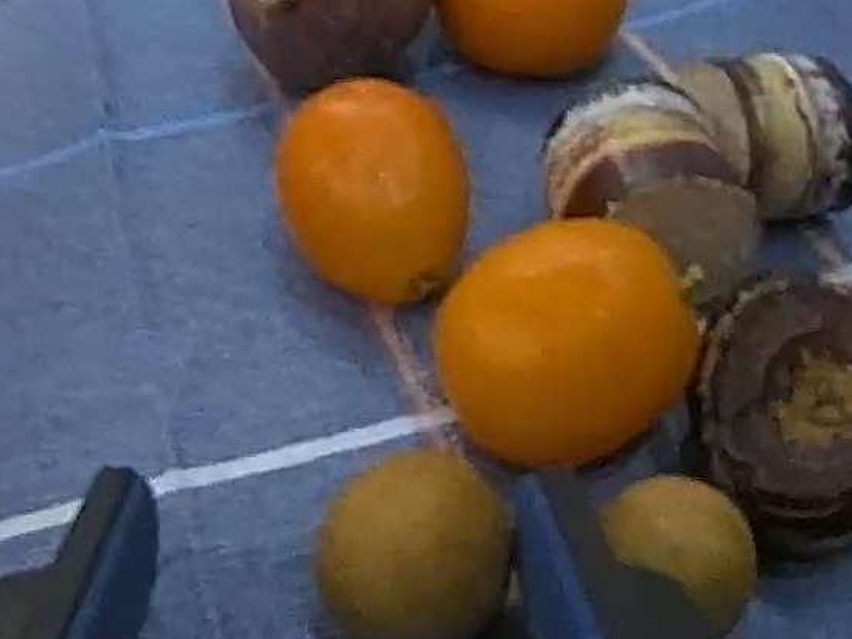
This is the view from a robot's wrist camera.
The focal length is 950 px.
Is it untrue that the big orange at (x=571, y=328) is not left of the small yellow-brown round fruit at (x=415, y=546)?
No.
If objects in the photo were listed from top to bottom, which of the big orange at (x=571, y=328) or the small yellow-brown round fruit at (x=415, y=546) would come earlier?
The big orange.
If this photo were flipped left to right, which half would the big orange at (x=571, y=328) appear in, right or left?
Left.
